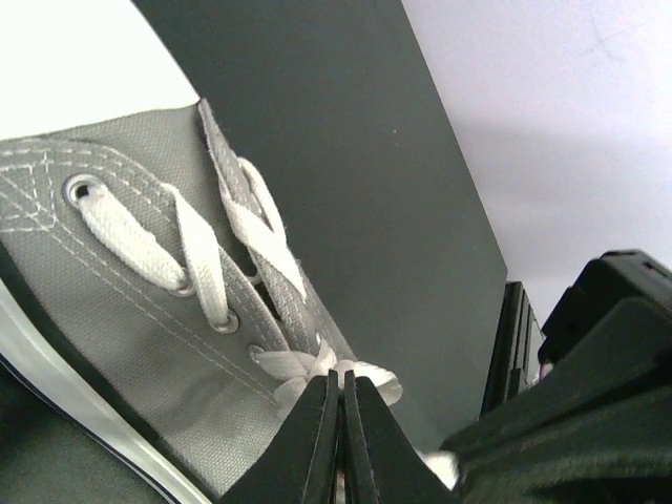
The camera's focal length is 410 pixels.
The estimated depth of the surface at (551, 290) from the camera is 66.9 centimeters.
Of the surface at (300, 263) and the surface at (270, 246), the camera is closer to the surface at (270, 246).
The distance of the surface at (502, 301) from the surface at (270, 246) is about 50.4 centimeters.
The nearer to the camera, of the surface at (189, 389) and the surface at (502, 301), is the surface at (189, 389).
The surface at (56, 105) and the surface at (300, 263) sit about 14.1 centimeters from each other.
The estimated distance from the surface at (57, 114) to the surface at (189, 389) is 7.8 centimeters.
The surface at (57, 114) lies at roughly 9.8 centimeters from the camera.
